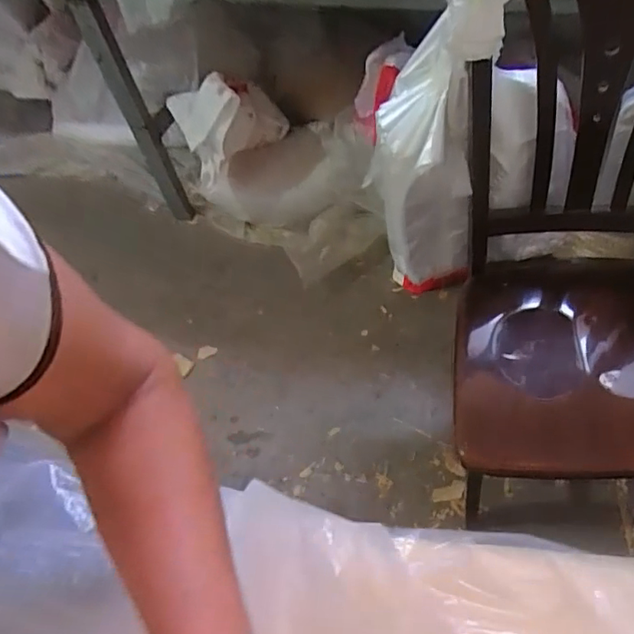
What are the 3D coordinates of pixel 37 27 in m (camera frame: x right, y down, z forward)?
(-1.036, -1.100, 2.438)

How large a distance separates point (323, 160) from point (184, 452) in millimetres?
1529

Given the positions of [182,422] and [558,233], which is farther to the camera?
[558,233]

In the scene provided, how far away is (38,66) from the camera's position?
2.387m

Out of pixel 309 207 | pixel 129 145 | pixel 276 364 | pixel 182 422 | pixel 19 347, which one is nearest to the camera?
pixel 19 347

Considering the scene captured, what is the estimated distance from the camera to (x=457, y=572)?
1.632 ft

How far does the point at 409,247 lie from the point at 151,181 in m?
1.311

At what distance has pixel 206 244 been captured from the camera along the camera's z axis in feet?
6.114

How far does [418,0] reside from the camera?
1162 mm

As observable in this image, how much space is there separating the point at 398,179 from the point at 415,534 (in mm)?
530

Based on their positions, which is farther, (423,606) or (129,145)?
(129,145)

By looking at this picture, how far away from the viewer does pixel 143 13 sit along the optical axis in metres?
1.443

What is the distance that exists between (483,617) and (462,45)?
2.189 ft

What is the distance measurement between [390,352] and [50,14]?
196.9 centimetres

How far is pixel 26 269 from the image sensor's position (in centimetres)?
27.7

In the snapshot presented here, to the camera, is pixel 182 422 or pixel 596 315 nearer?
pixel 182 422

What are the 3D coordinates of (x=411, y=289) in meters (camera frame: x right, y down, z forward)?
(0.281, -0.074, 1.526)

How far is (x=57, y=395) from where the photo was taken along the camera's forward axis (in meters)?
0.305

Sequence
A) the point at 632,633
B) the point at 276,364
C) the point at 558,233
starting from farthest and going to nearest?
the point at 276,364 > the point at 558,233 > the point at 632,633

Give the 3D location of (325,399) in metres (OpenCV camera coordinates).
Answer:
(0.029, 0.211, 1.337)

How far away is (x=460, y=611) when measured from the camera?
0.456 metres

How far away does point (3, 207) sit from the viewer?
27.4 cm

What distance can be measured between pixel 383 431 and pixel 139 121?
122.7cm
